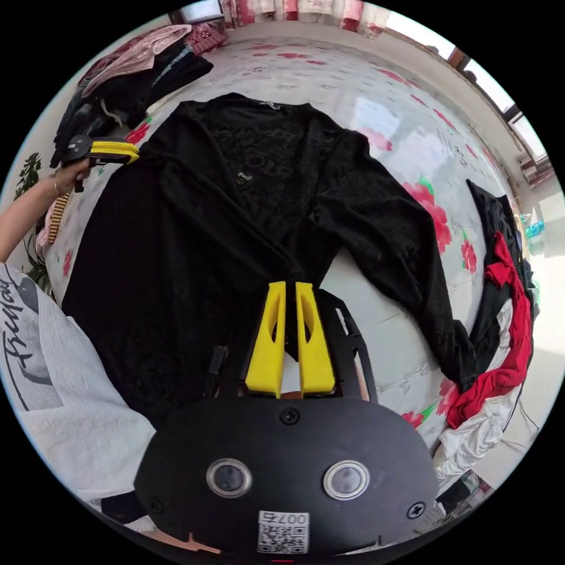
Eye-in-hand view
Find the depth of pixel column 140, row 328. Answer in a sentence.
Along the camera's viewing axis, pixel column 140, row 328 is 0.277 m out.
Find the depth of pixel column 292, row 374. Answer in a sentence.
Along the camera's viewing axis, pixel column 292, row 374 is 0.279 m out.
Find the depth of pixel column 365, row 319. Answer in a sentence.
Along the camera's viewing axis, pixel column 365, row 319 is 0.283 m out.
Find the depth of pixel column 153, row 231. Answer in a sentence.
Along the camera's viewing axis, pixel column 153, row 231 is 0.281 m out.
